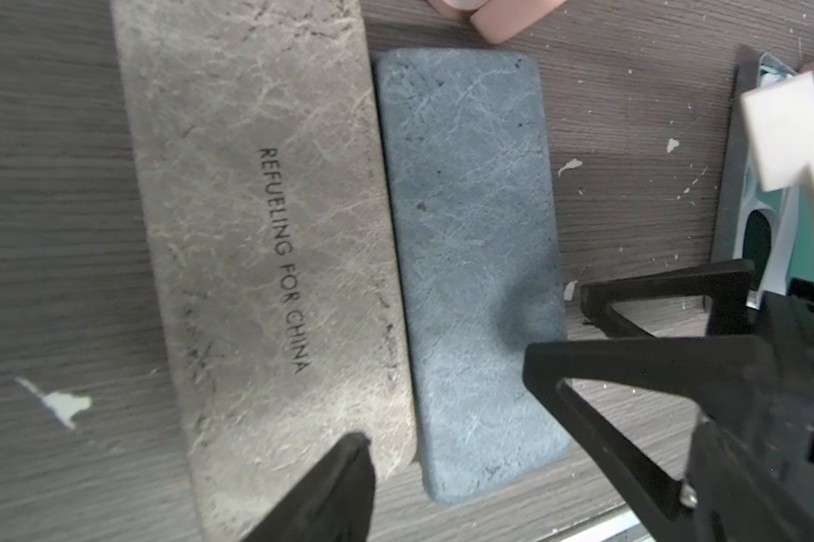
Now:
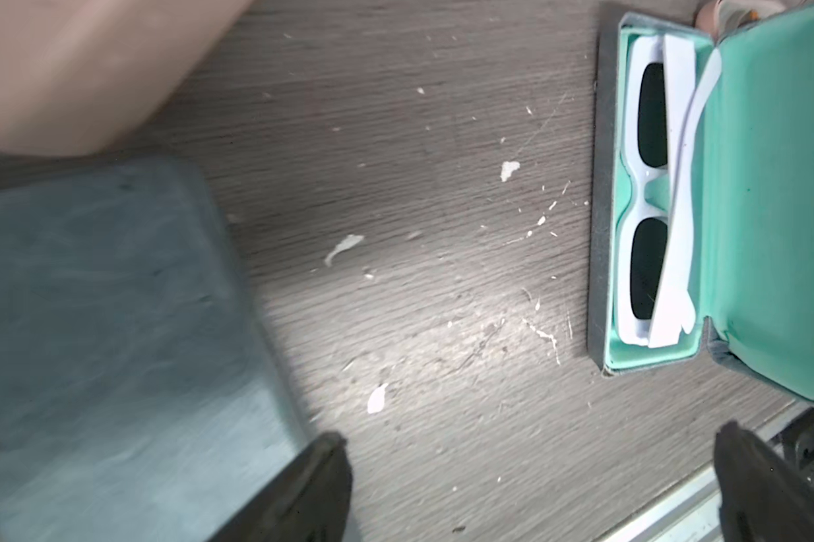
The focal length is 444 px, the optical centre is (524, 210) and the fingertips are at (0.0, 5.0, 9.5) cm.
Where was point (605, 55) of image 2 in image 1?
[744, 79]
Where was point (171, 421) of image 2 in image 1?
[506, 229]
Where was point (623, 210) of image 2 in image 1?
[743, 197]
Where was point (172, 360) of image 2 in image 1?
[515, 186]
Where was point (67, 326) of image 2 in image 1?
[473, 142]
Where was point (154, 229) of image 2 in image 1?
[524, 97]
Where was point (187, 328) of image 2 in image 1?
[526, 167]
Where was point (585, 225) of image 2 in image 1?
[713, 203]
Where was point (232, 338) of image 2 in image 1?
[546, 184]
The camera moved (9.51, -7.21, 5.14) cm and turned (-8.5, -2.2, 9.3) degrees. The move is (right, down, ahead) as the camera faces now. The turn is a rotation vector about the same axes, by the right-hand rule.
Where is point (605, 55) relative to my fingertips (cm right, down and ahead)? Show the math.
Match in image 1: (744, 79)
Lens distortion: small
Corrected for the turn = (744, 79) rotated by (8.5, 2.2, -9.3) degrees = (749, -39)
Disparity in x = 749 - 605 = 144 px
Pixels from centre = 749 - 524 = 225 px
Depth = (focal length * move right - pixels from centre * move ahead) / disparity = (444 * 9.51 - 225 * 5.14) / 144 = (4222.44 - 1156.5) / 144 = 3065.94 / 144 = 21.3 cm
Right of the camera ~ 3.9 cm
Down from the camera ~ -6.9 cm
From the fingertips = (right, down, depth) - fingertips = (3.9, -6.9, 21.3) - (0.0, 5.0, 9.5) = (3.9, -11.9, 11.8) cm
Would closing now pinch that exact spot? no
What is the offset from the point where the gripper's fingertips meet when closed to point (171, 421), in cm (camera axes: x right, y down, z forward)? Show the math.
Match in image 1: (506, 229)
Lens distortion: small
Corrected for the turn = (506, 229) rotated by (8.5, 2.2, -9.3) degrees = (521, 165)
Disparity in x = 521 - 171 = 350 px
Pixels from centre = 521 - 524 = -3 px
Depth = (focal length * move right - pixels from centre * move ahead) / disparity = (444 * 9.51 - (-3) * 5.14) / 350 = (4222.44 - (-15.42)) / 350 = 4237.86 / 350 = 12.1 cm
Right of the camera ~ -9.7 cm
Down from the camera ~ 5.4 cm
From the fingertips = (right, down, depth) - fingertips = (-9.7, 5.4, 12.1) - (0.0, 5.0, 9.5) = (-9.7, 0.4, 2.6) cm
Would closing now pinch that exact spot? no
